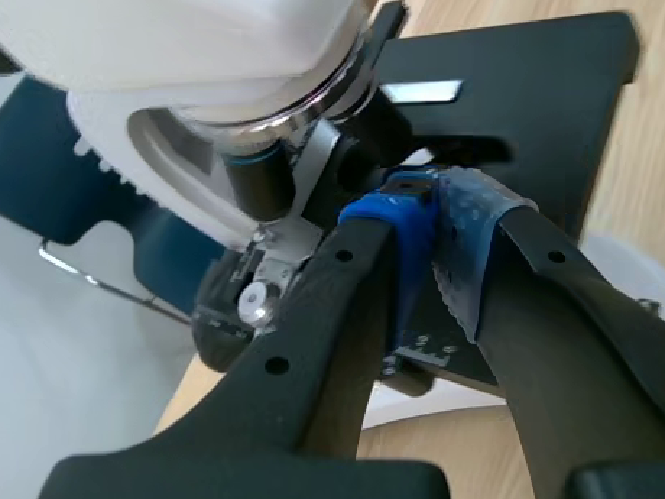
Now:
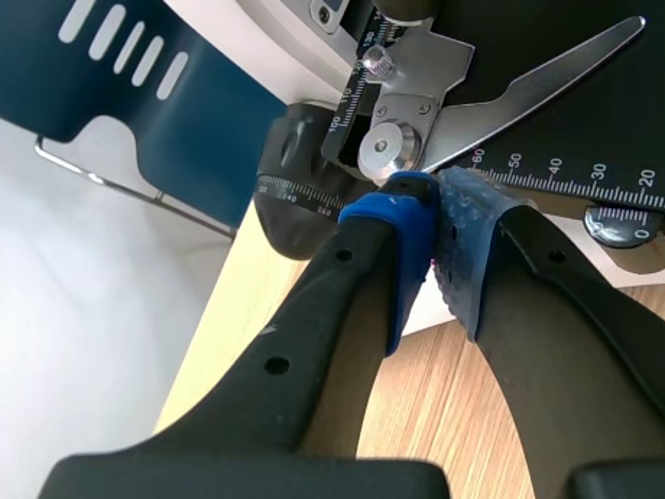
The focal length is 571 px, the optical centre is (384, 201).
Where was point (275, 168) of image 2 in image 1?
[206, 300]
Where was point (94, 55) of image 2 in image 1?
[103, 168]
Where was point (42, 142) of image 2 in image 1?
[46, 244]
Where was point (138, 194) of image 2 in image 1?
[129, 296]
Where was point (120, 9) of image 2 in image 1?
hidden
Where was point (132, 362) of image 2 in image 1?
hidden
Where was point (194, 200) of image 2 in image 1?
[182, 304]
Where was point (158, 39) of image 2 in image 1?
hidden
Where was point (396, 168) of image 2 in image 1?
[261, 315]
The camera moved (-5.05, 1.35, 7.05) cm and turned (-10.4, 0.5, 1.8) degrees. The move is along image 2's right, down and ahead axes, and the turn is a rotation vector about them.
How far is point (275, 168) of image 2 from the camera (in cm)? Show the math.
Same point in image 1: (206, 300)
Lens distortion: small
Corrected for the turn = (206, 300) rotated by (10.4, -0.5, -1.8) degrees = (205, 201)
Disparity in x = 205 - 275 = -70 px
Pixels from centre = 205 - 384 = -179 px
Depth = (focal length * move right - pixels from centre * move ahead) / disparity = (571 * (-5.05) - (-179) * 7.05) / (-70) = (-2883.55 - (-1261.95)) / (-70) = -1621.6 / (-70) = 23.2 cm
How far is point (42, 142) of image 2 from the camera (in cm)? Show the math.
Same point in image 1: (46, 244)
Lens distortion: small
Corrected for the turn = (46, 244) rotated by (10.4, -0.5, -1.8) degrees = (39, 151)
Disparity in y = 151 - 142 = 9 px, too small to triangulate
Depth ~ 97.7 cm
